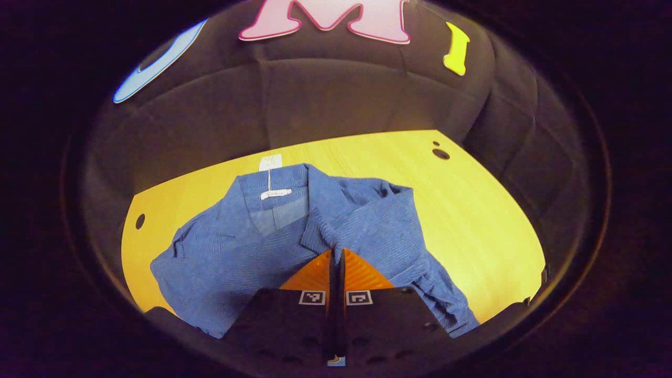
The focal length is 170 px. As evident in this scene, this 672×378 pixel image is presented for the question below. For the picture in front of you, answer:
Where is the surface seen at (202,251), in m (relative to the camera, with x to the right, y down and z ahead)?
(-0.206, 0.101, 0.181)

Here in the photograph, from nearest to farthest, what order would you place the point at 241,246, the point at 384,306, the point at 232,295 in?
the point at 384,306 < the point at 232,295 < the point at 241,246

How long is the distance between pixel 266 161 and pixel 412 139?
1.345 feet

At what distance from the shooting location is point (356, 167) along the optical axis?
13.11 inches

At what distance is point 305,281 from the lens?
9.2cm

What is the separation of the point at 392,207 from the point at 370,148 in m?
0.20

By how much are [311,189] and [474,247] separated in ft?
1.03

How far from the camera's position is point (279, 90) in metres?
0.25

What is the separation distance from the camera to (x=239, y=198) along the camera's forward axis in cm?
24.8

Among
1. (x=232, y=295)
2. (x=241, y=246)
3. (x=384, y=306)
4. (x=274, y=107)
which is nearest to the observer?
(x=384, y=306)

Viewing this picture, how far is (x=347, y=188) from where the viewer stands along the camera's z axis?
0.913 ft

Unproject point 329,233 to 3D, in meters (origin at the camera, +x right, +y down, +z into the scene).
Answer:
(-0.008, 0.053, 0.190)

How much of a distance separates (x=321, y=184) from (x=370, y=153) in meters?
0.17

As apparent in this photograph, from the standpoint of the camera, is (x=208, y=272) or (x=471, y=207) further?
(x=471, y=207)

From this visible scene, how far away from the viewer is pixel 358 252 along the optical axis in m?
0.19

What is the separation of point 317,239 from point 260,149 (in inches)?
11.44

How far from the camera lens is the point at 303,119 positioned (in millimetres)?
328

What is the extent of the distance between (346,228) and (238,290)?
0.560 feet

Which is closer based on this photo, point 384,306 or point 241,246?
point 384,306

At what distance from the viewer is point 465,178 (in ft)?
1.15

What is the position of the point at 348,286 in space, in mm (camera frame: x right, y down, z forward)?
(7, 63, 87)

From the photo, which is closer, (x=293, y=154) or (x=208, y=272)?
(x=208, y=272)

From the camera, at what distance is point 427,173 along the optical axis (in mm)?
339
